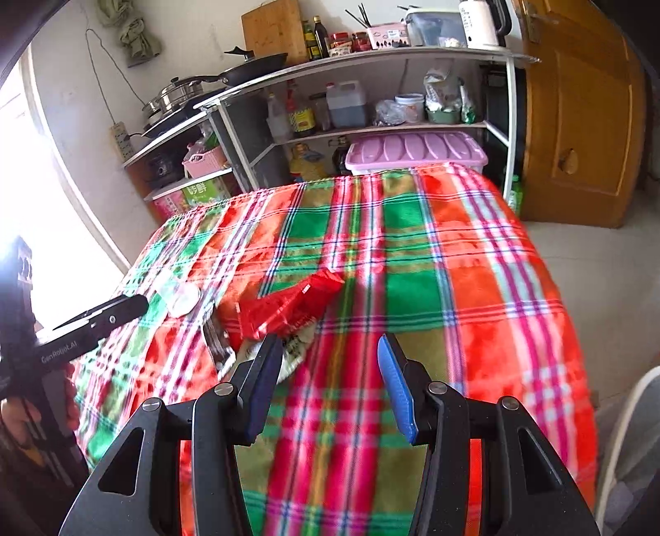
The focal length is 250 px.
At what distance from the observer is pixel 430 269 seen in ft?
0.676

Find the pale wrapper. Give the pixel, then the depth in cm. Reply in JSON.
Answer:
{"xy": [295, 349], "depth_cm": 17.5}

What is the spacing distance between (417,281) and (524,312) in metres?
0.094

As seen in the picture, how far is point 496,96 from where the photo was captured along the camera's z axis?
0.665m

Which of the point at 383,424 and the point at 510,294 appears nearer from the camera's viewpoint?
the point at 383,424

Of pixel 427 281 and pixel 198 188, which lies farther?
pixel 198 188

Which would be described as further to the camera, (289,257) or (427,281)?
(289,257)

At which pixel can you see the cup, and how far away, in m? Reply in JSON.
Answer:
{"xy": [180, 297], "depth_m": 0.262}

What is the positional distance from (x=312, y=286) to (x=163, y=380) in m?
0.172

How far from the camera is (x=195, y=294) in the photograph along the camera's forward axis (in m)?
0.261

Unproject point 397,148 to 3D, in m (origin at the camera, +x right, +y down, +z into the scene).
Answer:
(0.275, -0.512, 0.891)

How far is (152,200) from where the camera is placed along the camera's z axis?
1.131 metres

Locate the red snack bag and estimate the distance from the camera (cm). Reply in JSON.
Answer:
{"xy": [289, 305], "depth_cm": 18.2}

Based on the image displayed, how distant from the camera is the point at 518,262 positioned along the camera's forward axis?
0.594 feet

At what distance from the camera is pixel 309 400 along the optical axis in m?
0.157

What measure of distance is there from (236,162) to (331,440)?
1.017m

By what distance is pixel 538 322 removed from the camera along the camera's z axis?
5.56 inches

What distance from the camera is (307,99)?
3.111 ft

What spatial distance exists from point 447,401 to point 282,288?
190mm

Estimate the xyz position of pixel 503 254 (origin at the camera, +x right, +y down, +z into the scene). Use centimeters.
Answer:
(16.0, -2.1, 19.2)
